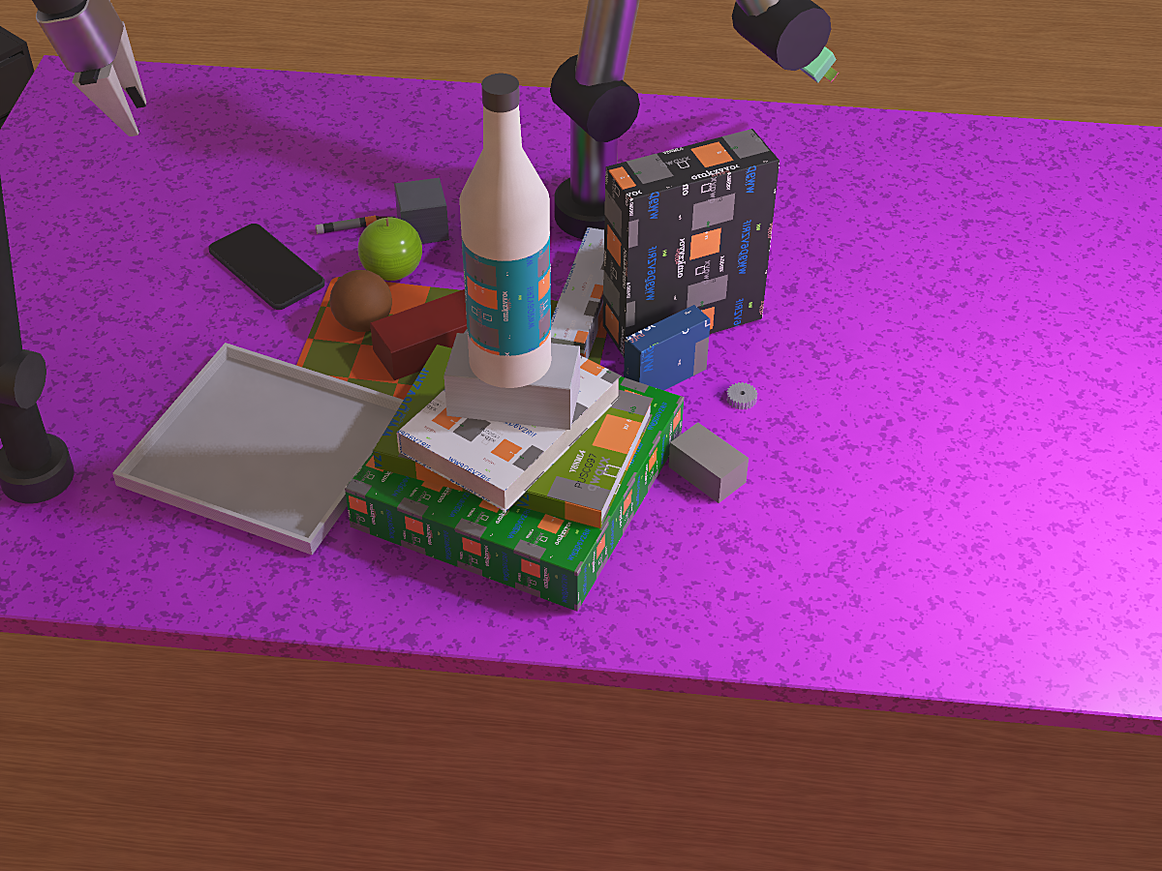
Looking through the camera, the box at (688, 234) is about 1.69 metres away.
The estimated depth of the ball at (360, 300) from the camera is 1.76 metres.
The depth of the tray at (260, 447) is 1.68 metres.
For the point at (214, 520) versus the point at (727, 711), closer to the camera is the point at (214, 520).
